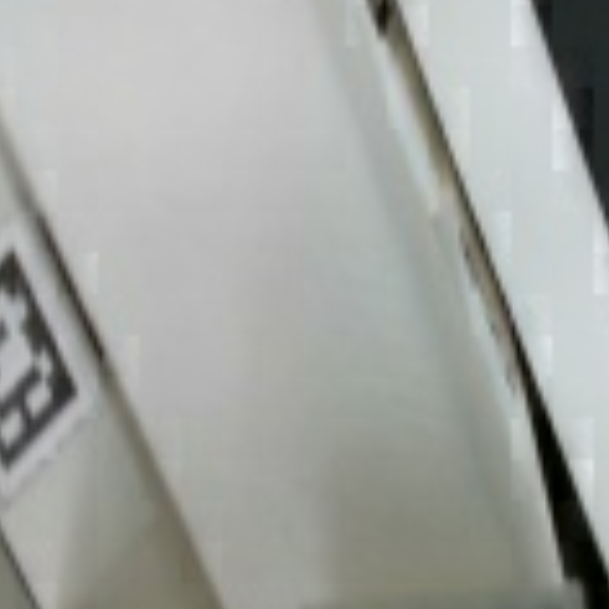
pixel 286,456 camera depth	0.097 m.
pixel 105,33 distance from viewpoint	0.090 m.
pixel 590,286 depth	0.154 m.
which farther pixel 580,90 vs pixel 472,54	Pixel 580,90.
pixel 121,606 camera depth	0.190 m.
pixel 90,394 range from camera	0.182 m.
